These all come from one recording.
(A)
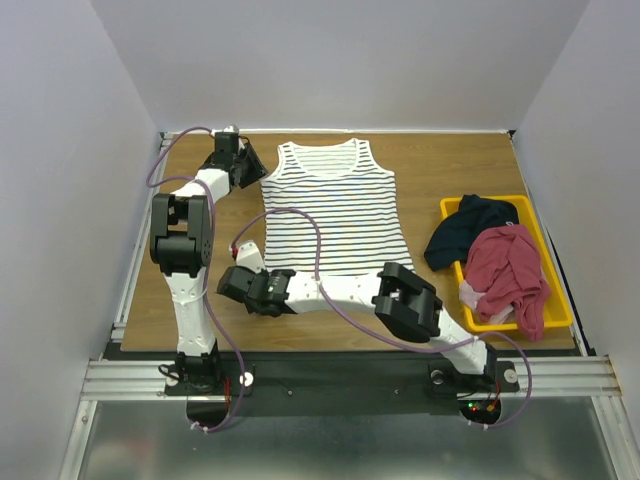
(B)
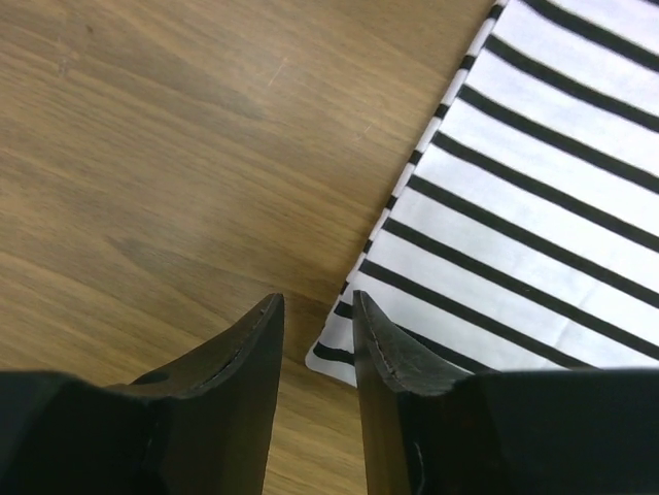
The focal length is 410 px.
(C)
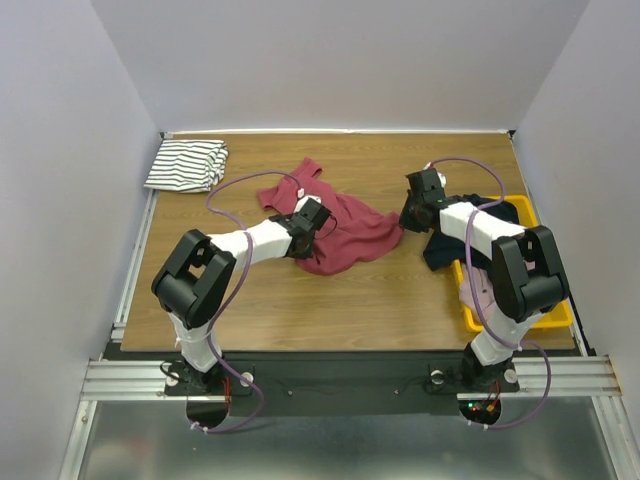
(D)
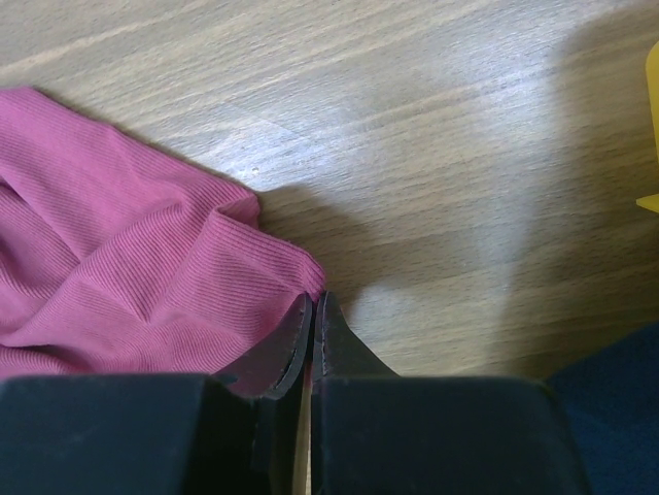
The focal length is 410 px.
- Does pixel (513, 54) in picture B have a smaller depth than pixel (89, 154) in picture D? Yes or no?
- Yes
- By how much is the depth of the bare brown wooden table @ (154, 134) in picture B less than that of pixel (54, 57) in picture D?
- 1.1 inches
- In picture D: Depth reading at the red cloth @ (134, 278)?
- Approx. 7.0 inches
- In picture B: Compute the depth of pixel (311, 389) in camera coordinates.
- Approx. 6.9 inches
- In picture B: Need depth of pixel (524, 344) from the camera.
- Approx. 6.5 inches
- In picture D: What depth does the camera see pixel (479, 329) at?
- Approx. 6.9 inches
